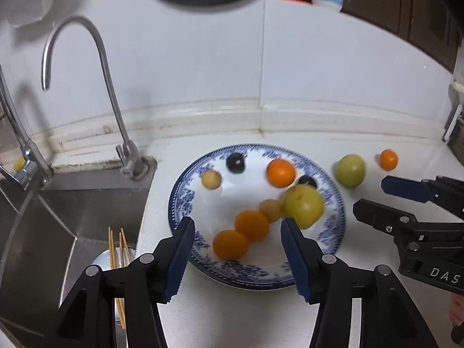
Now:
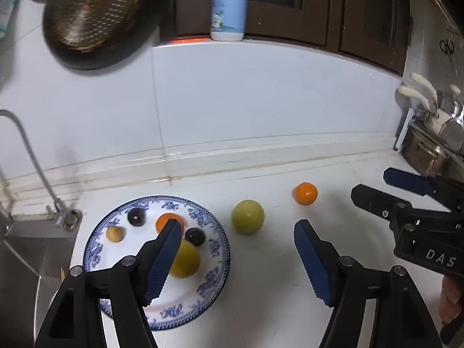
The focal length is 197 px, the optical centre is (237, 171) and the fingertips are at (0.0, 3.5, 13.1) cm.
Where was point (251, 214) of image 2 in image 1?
[356, 168]
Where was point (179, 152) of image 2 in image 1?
[274, 105]
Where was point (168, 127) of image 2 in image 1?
[268, 77]
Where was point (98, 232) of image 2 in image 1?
[187, 178]
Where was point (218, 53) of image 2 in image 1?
[320, 19]
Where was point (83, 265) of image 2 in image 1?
[169, 215]
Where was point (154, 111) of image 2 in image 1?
[257, 60]
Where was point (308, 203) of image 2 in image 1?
[389, 169]
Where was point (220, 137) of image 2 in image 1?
[314, 97]
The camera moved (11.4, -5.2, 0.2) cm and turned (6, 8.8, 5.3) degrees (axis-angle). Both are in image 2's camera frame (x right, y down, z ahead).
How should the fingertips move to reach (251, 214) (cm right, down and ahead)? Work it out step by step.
Match in image 1: (356, 168)
Lens distortion: too large to triangulate
Depth by eye ≈ 26.5 cm
Right of the camera ≈ 1.9 cm
Down from the camera ≈ 6.0 cm
From the fingertips = (right, down, depth) − fingertips = (1.9, 6.0, 26.5) − (0.0, 3.5, 13.1) = (1.9, 2.5, 13.4) cm
Between the fingers? no
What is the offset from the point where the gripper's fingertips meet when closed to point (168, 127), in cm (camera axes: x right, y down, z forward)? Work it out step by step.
Match in image 1: (268, 77)
Lens distortion: too large to triangulate
Depth by eye ≈ 32.7 cm
Right of the camera ≈ -12.3 cm
Down from the camera ≈ -7.8 cm
From the fingertips = (right, down, depth) − fingertips = (-12.3, -7.8, 32.7) − (0.0, 3.5, 13.1) = (-12.3, -11.3, 19.6) cm
Between the fingers? no
